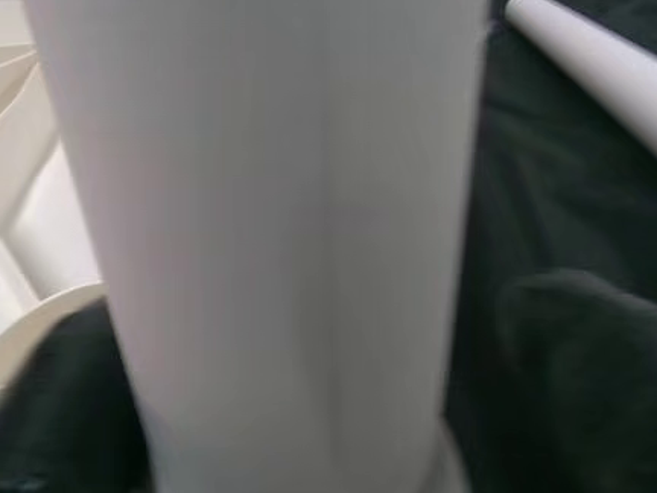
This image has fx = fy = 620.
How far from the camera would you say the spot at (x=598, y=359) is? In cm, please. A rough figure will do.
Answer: 7
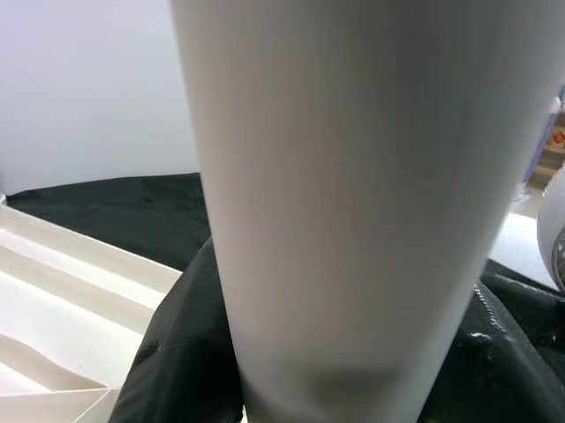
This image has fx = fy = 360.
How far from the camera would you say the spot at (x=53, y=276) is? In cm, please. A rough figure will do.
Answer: 35
